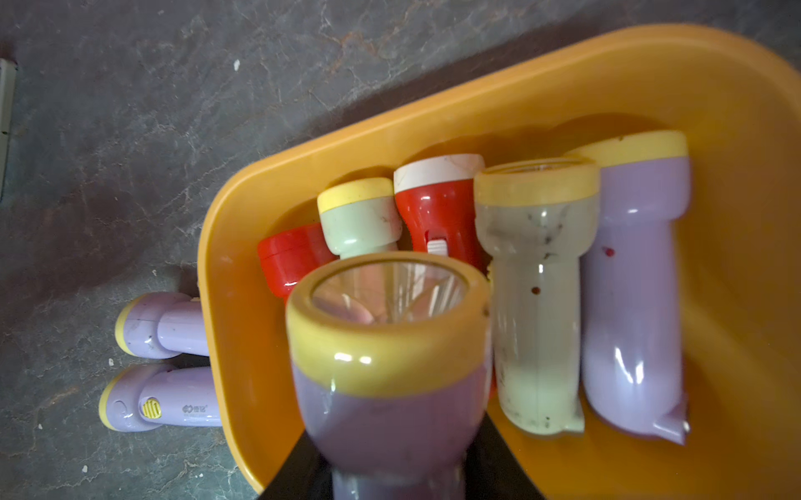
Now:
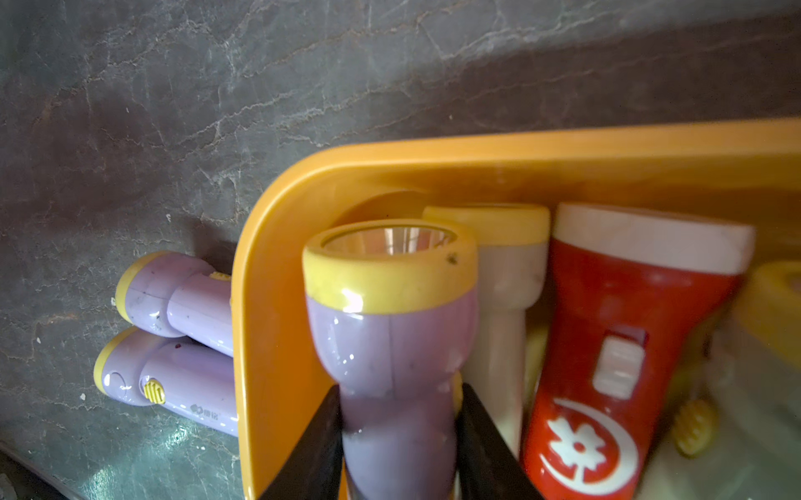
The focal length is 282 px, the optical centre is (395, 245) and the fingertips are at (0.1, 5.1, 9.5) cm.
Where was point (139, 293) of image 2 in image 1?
[134, 321]
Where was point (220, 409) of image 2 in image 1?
[206, 402]
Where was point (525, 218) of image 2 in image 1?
[366, 184]
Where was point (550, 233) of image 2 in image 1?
[393, 190]
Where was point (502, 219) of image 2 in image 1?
[353, 187]
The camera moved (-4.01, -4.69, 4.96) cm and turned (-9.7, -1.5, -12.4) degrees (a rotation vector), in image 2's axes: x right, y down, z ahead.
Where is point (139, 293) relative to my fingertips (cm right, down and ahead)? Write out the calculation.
Match in image 1: (134, 321)
Lens distortion: small
Corrected for the turn = (134, 321) rotated by (9.7, 1.5, 12.4) degrees = (146, 217)
Shift in y = 217 − 293 = -76 px
Pixels from centre = 217 − 245 = -28 px
Depth = (focal length × move down − pixels from centre × move ahead) / shift = (282 × (-4.69) − (-28) × 4.96) / (-76) = (-1322.58 − (-138.88)) / (-76) = -1183.7 / (-76) = 15.6 cm
Right of the camera ≈ -14.3 cm
Down from the camera ≈ 2.5 cm
From the fingertips = (right, down, depth) − fingertips = (-14.3, 2.5, 15.6) − (0.1, 5.1, 9.5) = (-14.4, -2.6, 6.1) cm
Between the fingers? no
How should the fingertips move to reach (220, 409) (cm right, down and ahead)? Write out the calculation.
Match in image 1: (206, 402)
Lens distortion: small
Corrected for the turn = (206, 402) rotated by (9.7, 1.5, 12.4) degrees = (206, 304)
Shift in y = 304 − 409 = -105 px
Pixels from centre = 304 − 245 = 59 px
Depth = (focal length × move down − pixels from centre × move ahead) / shift = (282 × (-4.69) − 59 × 4.96) / (-105) = (-1322.58 − 292.64) / (-105) = -1615.22 / (-105) = 15.4 cm
Right of the camera ≈ -9.7 cm
Down from the camera ≈ 8.5 cm
From the fingertips = (right, down, depth) − fingertips = (-9.7, 8.5, 15.4) − (0.1, 5.1, 9.5) = (-9.8, 3.4, 5.9) cm
Between the fingers? no
